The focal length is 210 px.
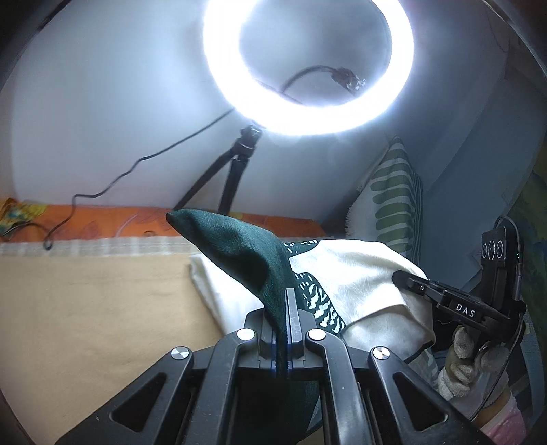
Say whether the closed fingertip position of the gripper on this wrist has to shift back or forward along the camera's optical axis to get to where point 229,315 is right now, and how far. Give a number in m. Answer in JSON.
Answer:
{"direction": "forward", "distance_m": 0.080}

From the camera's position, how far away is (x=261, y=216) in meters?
0.521

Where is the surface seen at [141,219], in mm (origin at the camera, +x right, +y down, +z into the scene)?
(-221, -26, 294)

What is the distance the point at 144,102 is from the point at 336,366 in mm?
318

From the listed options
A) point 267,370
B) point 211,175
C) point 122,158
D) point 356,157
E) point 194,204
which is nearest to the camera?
point 267,370

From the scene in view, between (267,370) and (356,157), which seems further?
(356,157)

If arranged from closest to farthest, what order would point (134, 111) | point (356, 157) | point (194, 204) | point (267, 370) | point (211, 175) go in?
point (267, 370), point (134, 111), point (211, 175), point (194, 204), point (356, 157)

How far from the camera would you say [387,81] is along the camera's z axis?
0.667 feet

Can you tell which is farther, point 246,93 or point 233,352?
point 246,93

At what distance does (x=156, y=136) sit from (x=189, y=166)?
7.8 cm

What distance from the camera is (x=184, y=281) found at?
255 millimetres

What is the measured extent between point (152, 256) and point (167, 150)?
15.5 centimetres

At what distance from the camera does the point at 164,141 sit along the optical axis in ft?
0.823

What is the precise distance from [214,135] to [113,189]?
0.183 m

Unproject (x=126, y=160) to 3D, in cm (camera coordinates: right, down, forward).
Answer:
(-21.7, -10.9, 23.5)

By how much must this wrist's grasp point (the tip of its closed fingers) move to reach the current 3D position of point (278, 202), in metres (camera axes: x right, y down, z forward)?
(0.008, -0.118, 0.390)

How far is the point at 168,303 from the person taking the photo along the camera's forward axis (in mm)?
219

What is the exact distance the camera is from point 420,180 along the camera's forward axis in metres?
0.829

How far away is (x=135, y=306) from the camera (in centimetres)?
19.1

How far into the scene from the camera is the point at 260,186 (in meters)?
0.443

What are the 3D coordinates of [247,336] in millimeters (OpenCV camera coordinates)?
(-11, 41, 77)

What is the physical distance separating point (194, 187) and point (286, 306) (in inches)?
11.92

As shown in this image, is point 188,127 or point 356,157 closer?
point 188,127

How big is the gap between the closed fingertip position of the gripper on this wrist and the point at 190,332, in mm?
146

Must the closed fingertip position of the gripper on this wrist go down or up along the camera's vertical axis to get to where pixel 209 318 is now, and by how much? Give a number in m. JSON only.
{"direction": "down", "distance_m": 0.067}

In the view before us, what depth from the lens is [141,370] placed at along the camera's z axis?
14.3 centimetres

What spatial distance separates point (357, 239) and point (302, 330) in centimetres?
59.7
